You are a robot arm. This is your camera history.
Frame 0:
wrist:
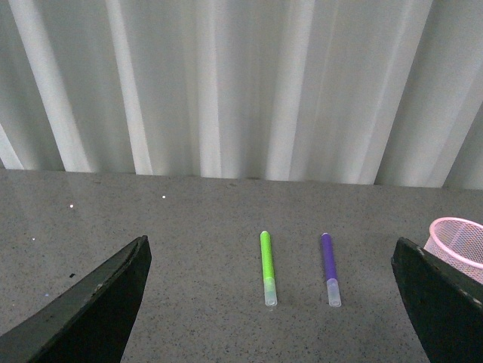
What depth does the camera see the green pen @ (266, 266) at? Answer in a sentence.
The camera's distance to the green pen @ (266, 266) comes out to 43.9cm.
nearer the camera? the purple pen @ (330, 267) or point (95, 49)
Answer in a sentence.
Weighing the purple pen @ (330, 267) against point (95, 49) for camera distance, the nearer is the purple pen @ (330, 267).
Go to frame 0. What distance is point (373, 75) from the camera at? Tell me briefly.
Measured from the camera, point (373, 75) is 55.0cm away.
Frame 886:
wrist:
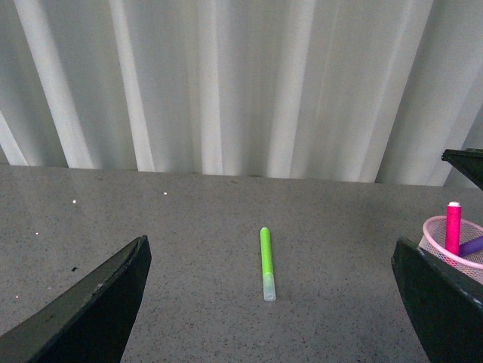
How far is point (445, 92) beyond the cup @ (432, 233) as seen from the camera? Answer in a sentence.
Subtracting the depth of the cup @ (432, 233) from that of point (445, 92) gives 17.1cm.
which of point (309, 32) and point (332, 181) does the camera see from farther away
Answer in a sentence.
Of point (309, 32) and point (332, 181), the one farther from the camera is point (332, 181).
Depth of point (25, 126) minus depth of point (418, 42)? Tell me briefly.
The front-to-back separation from point (418, 42) back to point (25, 126) is 12.5cm.
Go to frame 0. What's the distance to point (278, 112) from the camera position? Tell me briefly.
The camera's distance to point (278, 112) comes out to 58.9cm.
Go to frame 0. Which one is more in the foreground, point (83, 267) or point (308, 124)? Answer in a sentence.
In the comparison between point (83, 267) and point (308, 124), the closer to the camera is point (83, 267).
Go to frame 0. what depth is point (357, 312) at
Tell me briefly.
The z-distance from the camera to point (357, 312) is 38.8cm.
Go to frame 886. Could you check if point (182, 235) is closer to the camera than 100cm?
Yes
